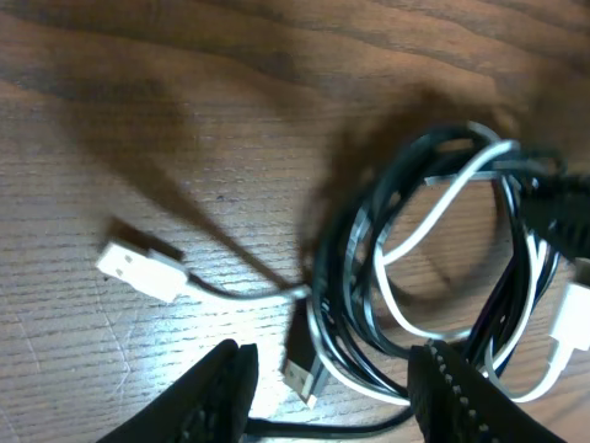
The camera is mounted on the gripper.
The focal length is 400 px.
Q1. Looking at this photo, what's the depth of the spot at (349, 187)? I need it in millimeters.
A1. It's 160 millimeters away.

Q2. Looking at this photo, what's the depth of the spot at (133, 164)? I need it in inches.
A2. The spot at (133, 164) sits about 5.4 inches away.

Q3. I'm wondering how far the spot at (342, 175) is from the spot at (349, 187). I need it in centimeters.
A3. Roughly 0.6 centimeters.

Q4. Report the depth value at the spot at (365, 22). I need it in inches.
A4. It's about 5.7 inches away.

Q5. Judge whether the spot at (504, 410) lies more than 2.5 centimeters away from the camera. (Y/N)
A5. Y

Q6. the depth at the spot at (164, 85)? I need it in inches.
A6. Depth: 5.2 inches.

